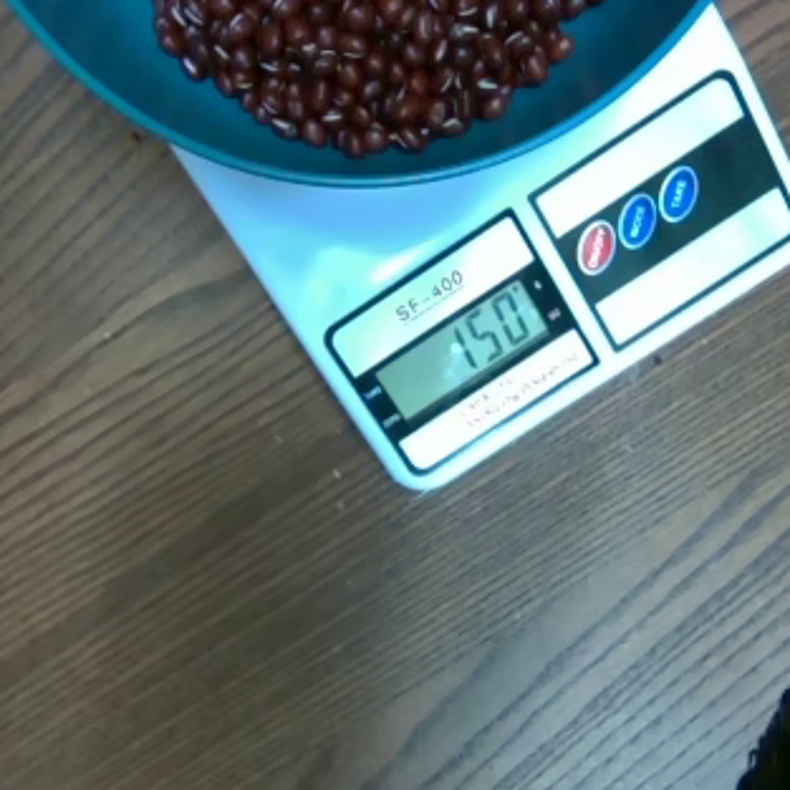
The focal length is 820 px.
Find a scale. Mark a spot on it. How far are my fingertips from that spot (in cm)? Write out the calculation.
Where the fingertips would meet: pixel (373, 744), depth ≈ 9.5 cm
Scale: pixel (475, 291), depth ≈ 24.8 cm
Ahead = object depth - fingertip depth = 24.8 - 9.5 = 15.3 cm
Right of the fingertips ≈ 2.9 cm
Down from the fingertips ≈ -8.3 cm
Distance = sqrt(ahead^2 + right^2 + down^2) = sqrt(15.3^2 + 2.9^2 + (-8.3)^2) = 17.6 cm
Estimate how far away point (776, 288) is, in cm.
26.9
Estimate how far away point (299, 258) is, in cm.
24.3
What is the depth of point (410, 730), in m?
0.294
